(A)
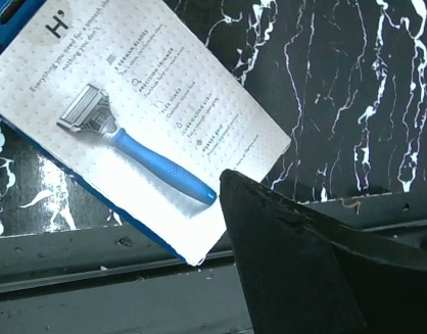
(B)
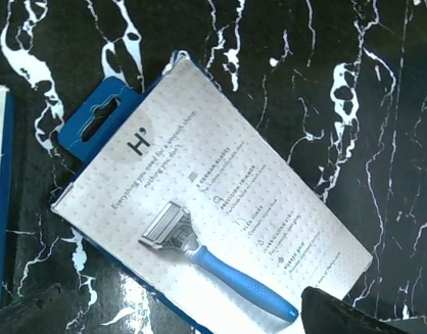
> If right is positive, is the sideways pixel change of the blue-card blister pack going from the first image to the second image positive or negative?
positive
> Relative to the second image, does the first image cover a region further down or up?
down
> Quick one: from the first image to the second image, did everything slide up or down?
down
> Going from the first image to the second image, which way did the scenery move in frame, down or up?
down
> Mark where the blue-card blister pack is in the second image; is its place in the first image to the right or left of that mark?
left
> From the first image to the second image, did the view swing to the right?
no
